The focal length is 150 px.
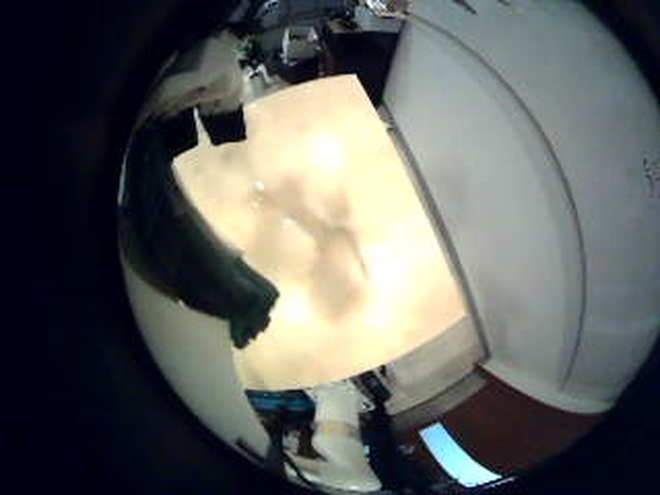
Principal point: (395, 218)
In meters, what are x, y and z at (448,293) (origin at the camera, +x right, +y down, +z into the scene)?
(0.116, 0.169, 0.313)

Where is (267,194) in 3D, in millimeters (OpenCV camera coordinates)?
(-263, -47, 255)

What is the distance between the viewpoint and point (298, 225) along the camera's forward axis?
0.861ft

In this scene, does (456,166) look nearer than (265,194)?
No

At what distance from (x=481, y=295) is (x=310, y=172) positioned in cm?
115.8

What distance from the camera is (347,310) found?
10.05 inches

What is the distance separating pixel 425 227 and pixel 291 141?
36.3cm

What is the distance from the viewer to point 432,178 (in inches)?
40.48

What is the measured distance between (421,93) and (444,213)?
2.611 feet

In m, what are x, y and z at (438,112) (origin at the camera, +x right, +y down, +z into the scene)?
(0.234, -0.591, 0.743)

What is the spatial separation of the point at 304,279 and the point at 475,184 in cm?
78.9

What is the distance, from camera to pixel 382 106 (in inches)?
51.65

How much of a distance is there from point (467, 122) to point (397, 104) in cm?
72.1

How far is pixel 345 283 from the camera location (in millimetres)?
265

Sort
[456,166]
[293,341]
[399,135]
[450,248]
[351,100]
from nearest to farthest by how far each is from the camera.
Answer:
[293,341]
[351,100]
[456,166]
[450,248]
[399,135]

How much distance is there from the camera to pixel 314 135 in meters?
0.305

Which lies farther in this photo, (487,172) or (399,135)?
(399,135)

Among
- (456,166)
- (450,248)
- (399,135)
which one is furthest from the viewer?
(399,135)

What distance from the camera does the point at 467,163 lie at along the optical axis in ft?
2.359

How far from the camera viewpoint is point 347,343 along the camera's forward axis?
24.0 cm

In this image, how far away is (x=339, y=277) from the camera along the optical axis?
265 mm

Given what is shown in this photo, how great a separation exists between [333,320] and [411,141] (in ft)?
3.853

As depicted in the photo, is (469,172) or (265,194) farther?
(469,172)
